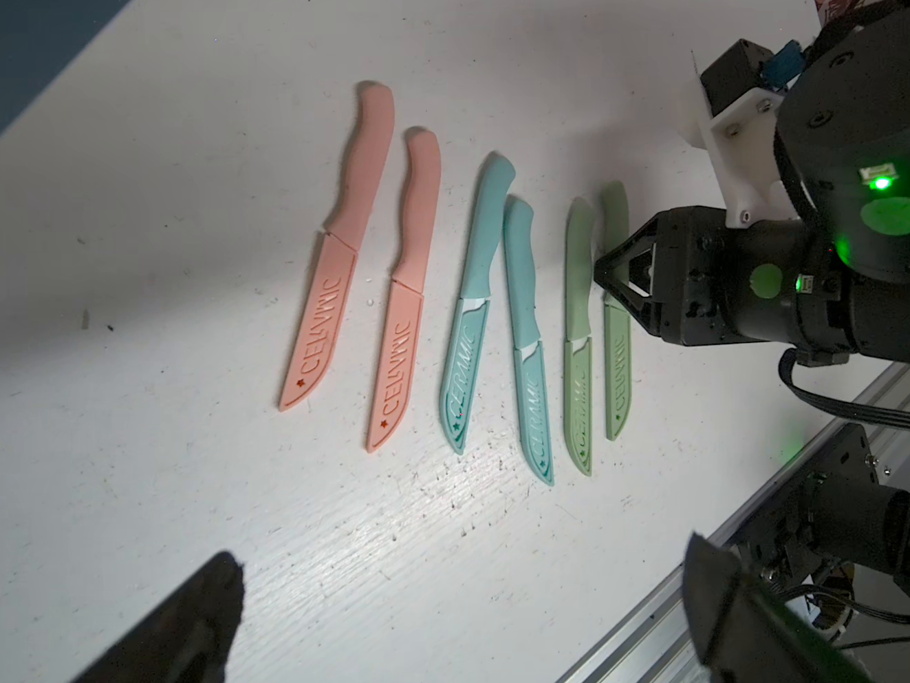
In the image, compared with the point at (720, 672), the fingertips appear higher.
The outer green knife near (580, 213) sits 12.9 inches from the camera.
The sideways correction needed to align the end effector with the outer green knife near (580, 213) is 3.2 inches right.
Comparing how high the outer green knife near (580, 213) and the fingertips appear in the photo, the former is higher.
